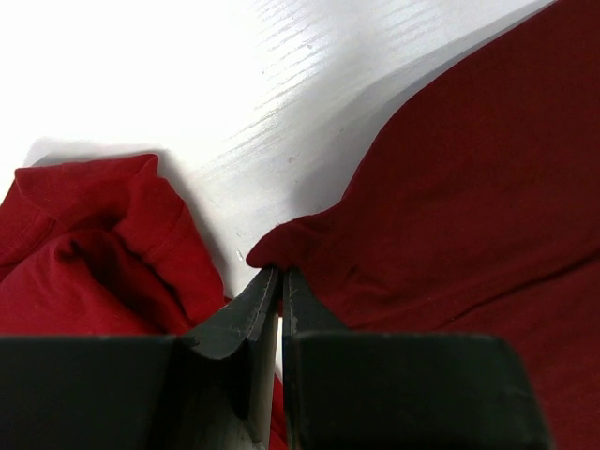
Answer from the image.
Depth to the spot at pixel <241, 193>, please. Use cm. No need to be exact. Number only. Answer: 18
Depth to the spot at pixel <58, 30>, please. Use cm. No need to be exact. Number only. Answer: 16
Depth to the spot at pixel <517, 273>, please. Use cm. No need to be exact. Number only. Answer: 19
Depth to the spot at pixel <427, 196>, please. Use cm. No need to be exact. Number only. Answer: 18
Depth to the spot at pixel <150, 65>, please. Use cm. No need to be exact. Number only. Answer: 16
